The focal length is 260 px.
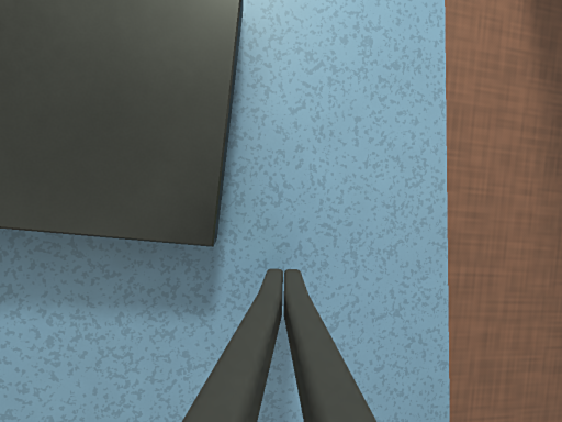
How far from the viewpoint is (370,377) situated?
0.495 ft

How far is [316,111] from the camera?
139 mm

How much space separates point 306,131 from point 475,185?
10.9 cm

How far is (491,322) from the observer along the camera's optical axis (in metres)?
0.16

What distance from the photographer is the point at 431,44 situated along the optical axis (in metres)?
0.15

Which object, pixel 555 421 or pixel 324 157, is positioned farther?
pixel 555 421

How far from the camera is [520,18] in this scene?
159 millimetres

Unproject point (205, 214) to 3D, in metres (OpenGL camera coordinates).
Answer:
(-0.031, -0.002, -0.110)

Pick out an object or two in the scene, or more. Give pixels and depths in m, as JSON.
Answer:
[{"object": "box", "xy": [116, 117], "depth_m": 0.103}]

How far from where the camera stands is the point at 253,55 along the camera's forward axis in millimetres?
133

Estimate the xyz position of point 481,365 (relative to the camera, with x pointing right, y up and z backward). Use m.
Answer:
(0.125, -0.096, -0.164)

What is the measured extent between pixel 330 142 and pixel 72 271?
0.14 metres

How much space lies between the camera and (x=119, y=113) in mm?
103

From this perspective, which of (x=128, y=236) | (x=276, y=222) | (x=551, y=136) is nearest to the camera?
(x=128, y=236)

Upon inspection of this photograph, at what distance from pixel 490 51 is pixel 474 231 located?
0.352 ft

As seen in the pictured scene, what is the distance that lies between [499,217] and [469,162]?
40 millimetres

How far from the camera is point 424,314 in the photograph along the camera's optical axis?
0.509ft

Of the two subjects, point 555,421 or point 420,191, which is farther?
point 555,421
